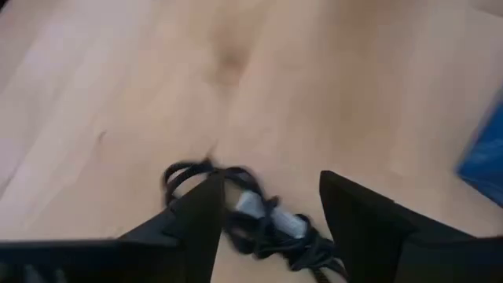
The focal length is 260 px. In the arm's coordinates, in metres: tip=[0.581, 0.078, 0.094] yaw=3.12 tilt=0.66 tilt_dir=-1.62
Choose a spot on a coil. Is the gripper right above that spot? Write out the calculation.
Coil: pixel (263, 222)
Where the gripper would land: (263, 199)
Offset right in the picture ~ 0.000 m
Offset up in the picture ~ -0.015 m
Picture right, in the arm's axes = (cos(yaw), sin(yaw)) = (cos(3.12), sin(3.12)) = (-1.000, 0.022)
Picture up, in the arm's axes = (-sin(yaw), cos(yaw)) = (-0.022, -1.000)
Move = offset right * picture right + offset up * picture up = 0.000 * (-1.000, 0.022) + (-0.015) * (-0.022, -1.000) = (0.000, 0.015) m
Goal = tip + move = (0.581, 0.078) + (0.000, 0.015) = (0.581, 0.093) m
Length of the move = sqrt(0.000**2 + 0.015**2) = 0.015 m
Lined up (within 0.02 m)? 0.015 < 0.02, so yes
